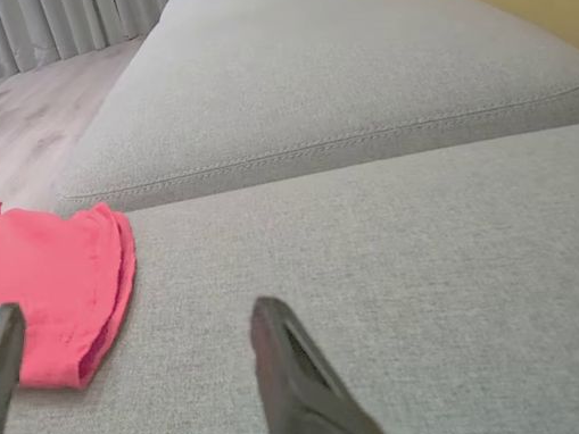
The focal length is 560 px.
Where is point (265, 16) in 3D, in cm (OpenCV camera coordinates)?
(-4.2, -31.7, 94.5)

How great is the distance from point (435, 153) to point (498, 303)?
0.19m

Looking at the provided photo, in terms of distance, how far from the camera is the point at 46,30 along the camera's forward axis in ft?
11.18

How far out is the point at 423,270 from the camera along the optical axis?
25.6 centimetres

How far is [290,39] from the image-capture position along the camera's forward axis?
762 millimetres

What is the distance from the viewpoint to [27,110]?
2432mm

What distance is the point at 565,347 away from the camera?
0.21m

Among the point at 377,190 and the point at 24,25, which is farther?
the point at 24,25

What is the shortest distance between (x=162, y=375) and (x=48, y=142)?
191.1cm

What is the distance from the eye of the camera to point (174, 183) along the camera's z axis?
21.33 inches

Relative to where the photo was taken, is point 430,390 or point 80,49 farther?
point 80,49

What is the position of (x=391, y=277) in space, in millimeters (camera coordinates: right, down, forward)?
(41, 26, 254)

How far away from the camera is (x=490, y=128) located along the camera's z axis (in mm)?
542

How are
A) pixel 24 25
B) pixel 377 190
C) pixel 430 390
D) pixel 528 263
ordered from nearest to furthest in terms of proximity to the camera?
1. pixel 430 390
2. pixel 528 263
3. pixel 377 190
4. pixel 24 25

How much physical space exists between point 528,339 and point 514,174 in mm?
139

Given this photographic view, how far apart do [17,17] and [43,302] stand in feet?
12.12

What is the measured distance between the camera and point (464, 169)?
35.4 centimetres

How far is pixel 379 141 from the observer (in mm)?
542

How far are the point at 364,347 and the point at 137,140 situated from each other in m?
0.44

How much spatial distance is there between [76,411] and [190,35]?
0.87 meters

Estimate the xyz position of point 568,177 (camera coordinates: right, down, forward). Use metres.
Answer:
(0.131, -0.017, 0.319)

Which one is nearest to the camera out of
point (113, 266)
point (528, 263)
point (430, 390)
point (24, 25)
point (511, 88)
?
point (430, 390)

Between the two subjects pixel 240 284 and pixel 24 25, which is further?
pixel 24 25
